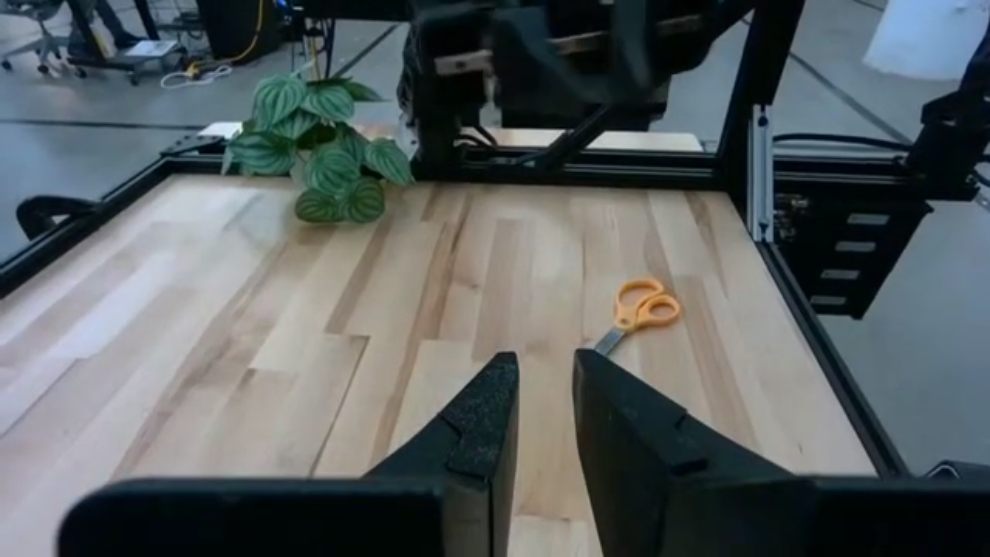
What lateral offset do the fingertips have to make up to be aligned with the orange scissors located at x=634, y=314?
Right: 10.5 centimetres.
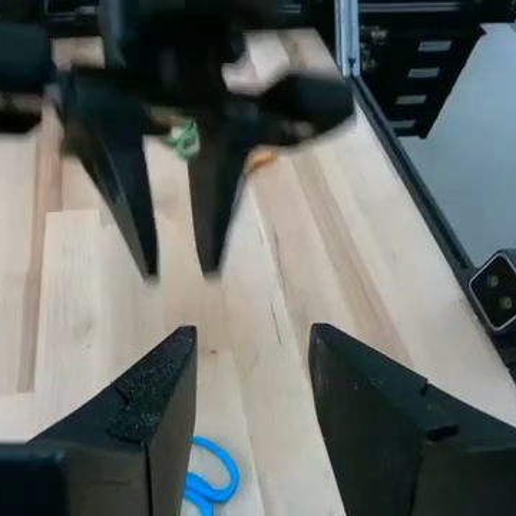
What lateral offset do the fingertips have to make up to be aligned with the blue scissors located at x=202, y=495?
Left: 1.6 centimetres.
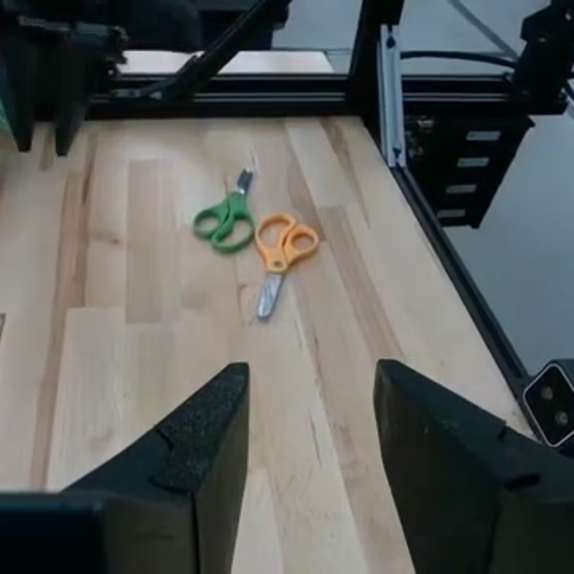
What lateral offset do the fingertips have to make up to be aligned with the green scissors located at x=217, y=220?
Left: 5.6 centimetres.
